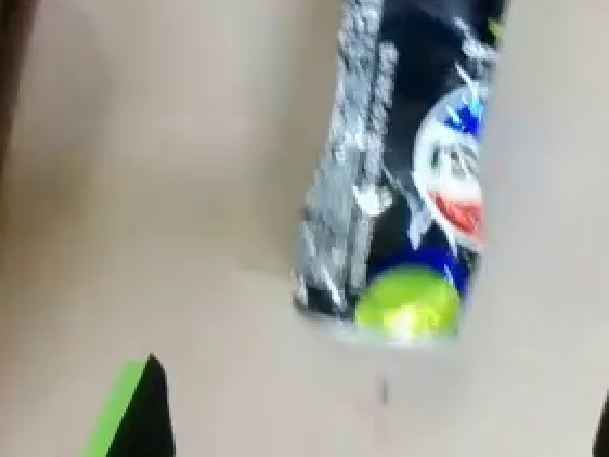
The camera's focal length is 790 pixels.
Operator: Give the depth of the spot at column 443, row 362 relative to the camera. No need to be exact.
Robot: 28 cm
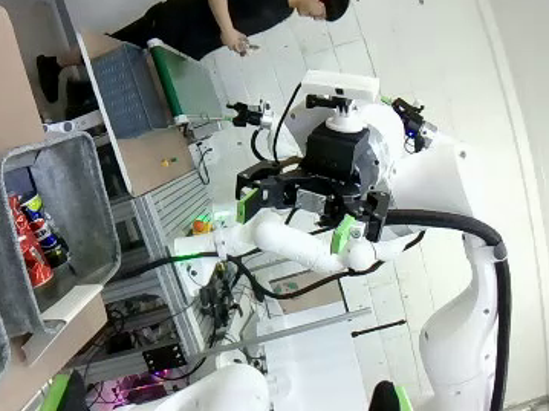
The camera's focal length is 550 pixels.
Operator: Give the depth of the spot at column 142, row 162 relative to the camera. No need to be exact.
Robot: 194 cm
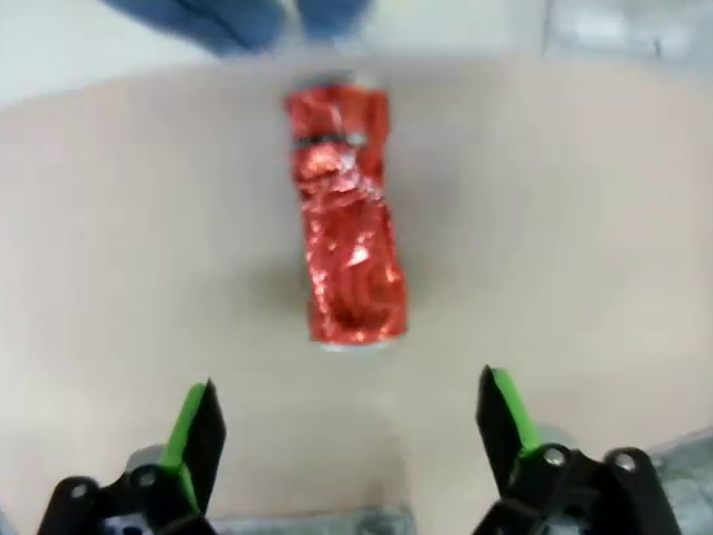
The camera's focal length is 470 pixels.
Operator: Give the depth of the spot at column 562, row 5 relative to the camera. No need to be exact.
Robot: 24 cm
